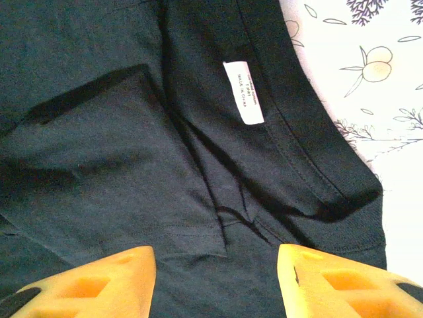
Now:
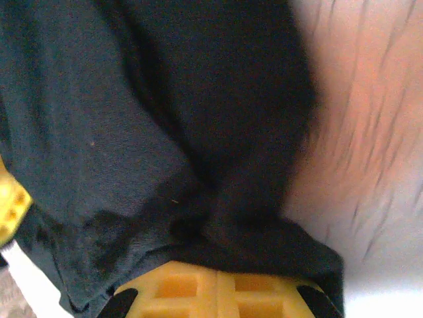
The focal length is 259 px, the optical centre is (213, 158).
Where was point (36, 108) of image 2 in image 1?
out of view
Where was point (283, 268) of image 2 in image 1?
on the gripper
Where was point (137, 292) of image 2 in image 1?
on the gripper
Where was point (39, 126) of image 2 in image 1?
out of view
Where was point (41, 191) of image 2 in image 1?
out of view
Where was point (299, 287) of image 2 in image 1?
on the gripper
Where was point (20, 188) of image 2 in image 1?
out of view
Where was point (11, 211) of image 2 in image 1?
out of view
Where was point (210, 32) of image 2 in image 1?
out of view
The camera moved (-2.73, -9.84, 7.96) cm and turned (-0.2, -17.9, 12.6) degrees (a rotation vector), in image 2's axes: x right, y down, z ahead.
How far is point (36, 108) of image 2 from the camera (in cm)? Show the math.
Match in image 1: out of view, so can't triangulate
Depth by eye ≈ 12.4 cm
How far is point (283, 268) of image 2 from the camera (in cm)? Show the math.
Match in image 1: it moves with the camera, so can't triangulate
Depth by eye ≈ 6.9 cm
